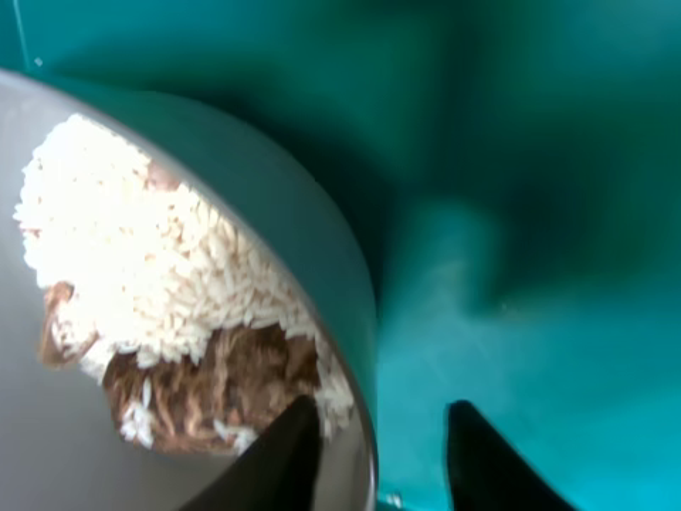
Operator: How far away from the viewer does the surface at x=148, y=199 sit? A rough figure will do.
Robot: Approx. 0.10 metres
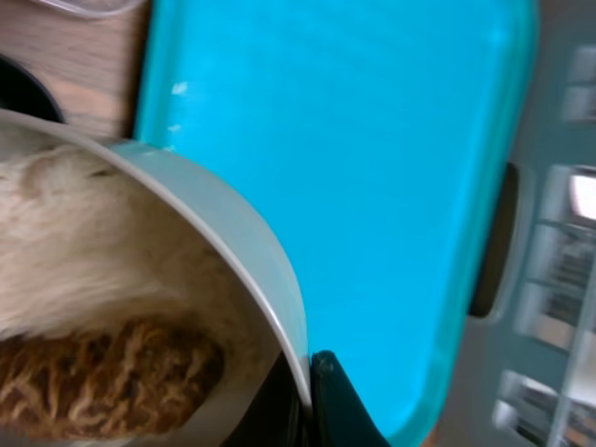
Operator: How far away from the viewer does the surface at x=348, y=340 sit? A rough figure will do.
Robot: Approx. 0.30 metres
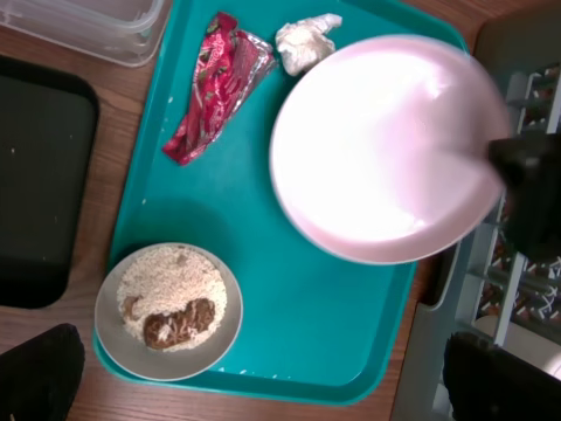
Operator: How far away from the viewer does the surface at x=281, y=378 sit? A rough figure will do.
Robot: Approx. 0.40 metres
